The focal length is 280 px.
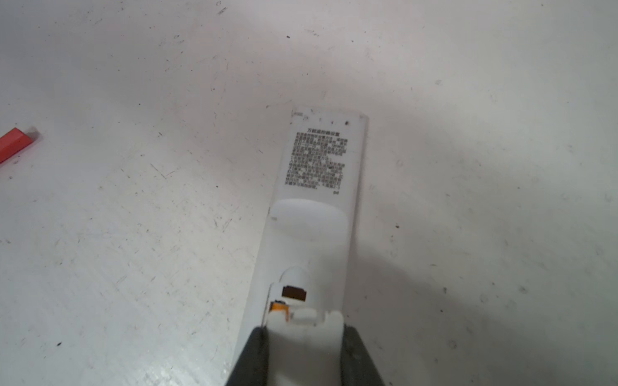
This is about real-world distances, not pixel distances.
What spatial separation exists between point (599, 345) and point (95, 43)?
380 mm

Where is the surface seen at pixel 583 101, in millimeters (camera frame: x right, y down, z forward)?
(183, -58, 187)

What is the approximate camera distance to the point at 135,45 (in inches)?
8.71

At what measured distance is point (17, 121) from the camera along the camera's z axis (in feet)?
0.656

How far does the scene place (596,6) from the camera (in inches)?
8.52

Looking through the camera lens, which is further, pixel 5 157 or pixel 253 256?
pixel 5 157

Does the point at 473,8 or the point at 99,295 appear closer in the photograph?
the point at 99,295

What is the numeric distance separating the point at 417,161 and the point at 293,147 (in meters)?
0.078

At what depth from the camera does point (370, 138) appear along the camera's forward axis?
0.182m

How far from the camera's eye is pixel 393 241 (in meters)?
0.160

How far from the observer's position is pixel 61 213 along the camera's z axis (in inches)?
6.86

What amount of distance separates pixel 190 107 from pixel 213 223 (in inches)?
3.35

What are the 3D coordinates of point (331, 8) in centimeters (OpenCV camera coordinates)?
(1.9, -14.3, 22.5)

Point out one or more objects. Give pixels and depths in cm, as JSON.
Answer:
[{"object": "remote control", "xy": [317, 203], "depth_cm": 16.2}]

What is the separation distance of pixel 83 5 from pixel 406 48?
0.937 feet

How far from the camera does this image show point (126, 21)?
0.232 metres

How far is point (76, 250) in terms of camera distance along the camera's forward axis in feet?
0.543

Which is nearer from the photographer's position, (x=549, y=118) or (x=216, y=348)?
(x=216, y=348)
